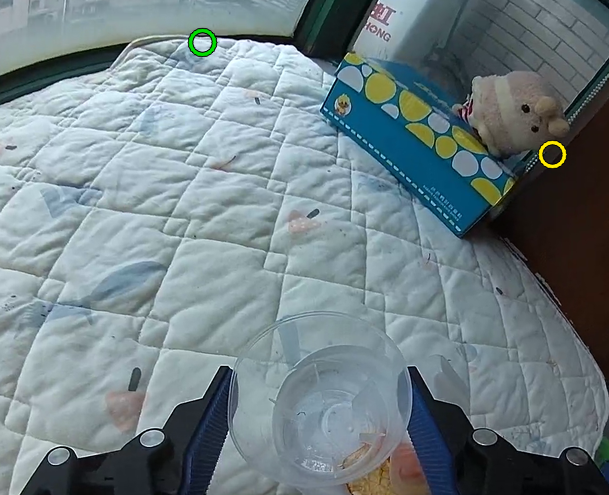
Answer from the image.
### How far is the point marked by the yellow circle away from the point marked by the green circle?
approximately 18.6 in

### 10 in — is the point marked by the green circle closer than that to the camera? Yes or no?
no

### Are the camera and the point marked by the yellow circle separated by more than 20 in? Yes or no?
no

